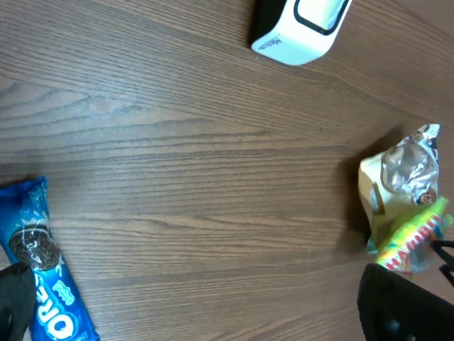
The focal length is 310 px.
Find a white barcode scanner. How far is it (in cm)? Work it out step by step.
Position in the image: (297, 24)
Opposite edges: (253, 32), (337, 32)
Size in the image = 337 - 253 = 84 px
Actual size ≈ 9.9 cm
Depth = focal length * actual size / size in the image = 310 * 9.9 / 84 = 36.5 cm
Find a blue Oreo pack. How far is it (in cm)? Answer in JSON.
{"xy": [13, 206], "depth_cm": 25.9}
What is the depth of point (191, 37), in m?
0.35
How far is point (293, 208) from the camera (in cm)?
46.1
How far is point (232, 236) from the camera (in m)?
0.41
